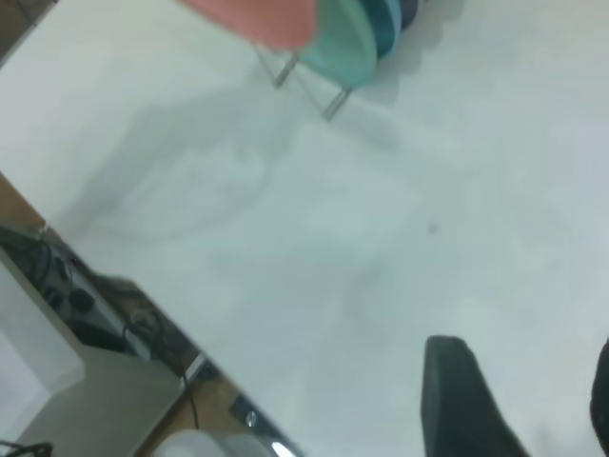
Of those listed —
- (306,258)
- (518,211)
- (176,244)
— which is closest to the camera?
(518,211)

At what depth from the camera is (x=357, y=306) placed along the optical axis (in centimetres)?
55.0

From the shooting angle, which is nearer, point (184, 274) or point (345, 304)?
point (345, 304)

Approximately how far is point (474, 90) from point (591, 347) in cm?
26.7

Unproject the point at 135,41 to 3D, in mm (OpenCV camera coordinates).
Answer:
(-223, -262, 795)

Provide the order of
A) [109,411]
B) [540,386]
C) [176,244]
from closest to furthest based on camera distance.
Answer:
[540,386], [176,244], [109,411]

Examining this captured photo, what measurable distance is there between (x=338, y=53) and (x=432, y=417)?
1.779 feet

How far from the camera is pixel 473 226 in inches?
21.07

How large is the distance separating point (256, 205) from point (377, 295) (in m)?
0.173

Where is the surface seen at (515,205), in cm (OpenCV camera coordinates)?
(19.5, -2.6, 52.8)

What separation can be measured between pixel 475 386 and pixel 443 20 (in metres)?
0.596

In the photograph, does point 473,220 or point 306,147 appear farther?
point 306,147

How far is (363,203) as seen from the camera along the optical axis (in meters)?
0.584

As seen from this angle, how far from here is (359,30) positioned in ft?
1.759

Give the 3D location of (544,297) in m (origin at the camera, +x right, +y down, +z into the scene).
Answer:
(0.207, 0.054, 0.492)

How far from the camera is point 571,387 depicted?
1.515 ft

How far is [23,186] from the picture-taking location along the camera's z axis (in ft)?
2.554

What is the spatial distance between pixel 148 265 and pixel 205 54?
279 millimetres

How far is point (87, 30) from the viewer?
0.842 m

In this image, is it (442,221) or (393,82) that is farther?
(393,82)

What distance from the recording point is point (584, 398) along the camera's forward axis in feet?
1.497

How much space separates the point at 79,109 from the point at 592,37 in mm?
622

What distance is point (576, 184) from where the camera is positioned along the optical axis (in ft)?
1.688
